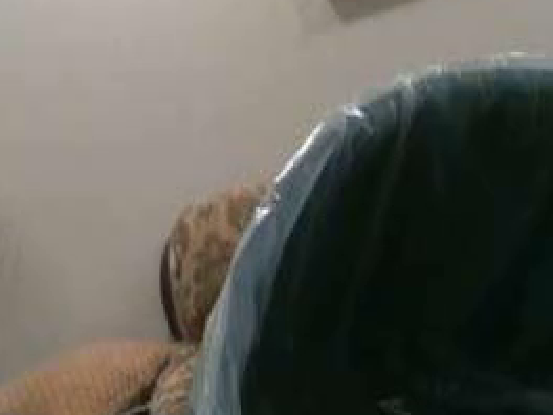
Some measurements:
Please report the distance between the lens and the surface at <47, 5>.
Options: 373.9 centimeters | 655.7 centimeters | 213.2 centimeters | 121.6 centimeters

213.2 centimeters

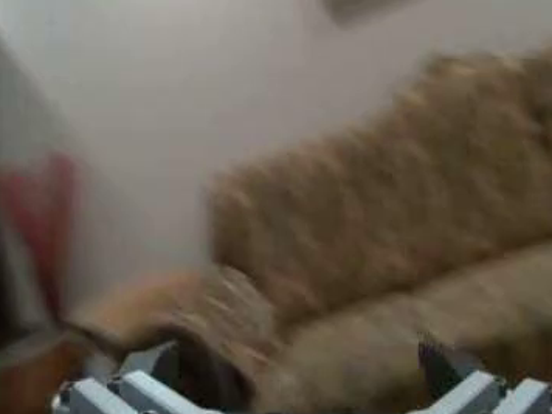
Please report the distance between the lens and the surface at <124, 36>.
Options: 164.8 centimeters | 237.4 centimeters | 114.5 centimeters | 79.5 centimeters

237.4 centimeters

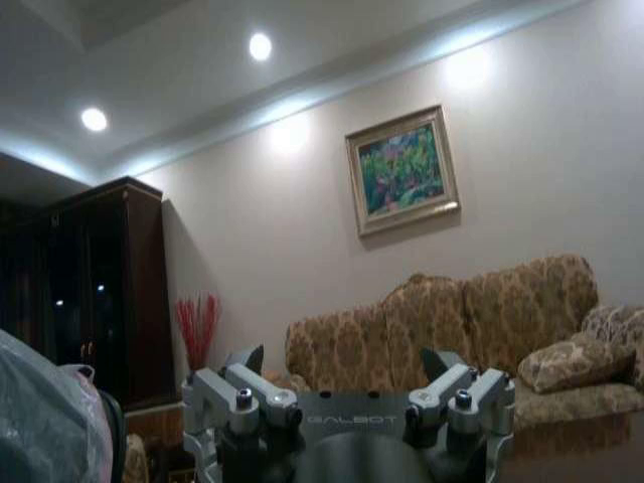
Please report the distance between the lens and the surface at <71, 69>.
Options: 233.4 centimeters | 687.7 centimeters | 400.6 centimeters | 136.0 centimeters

233.4 centimeters

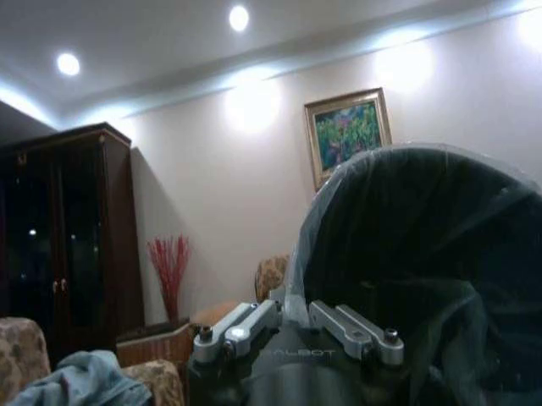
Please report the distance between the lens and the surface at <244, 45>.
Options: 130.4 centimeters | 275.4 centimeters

275.4 centimeters

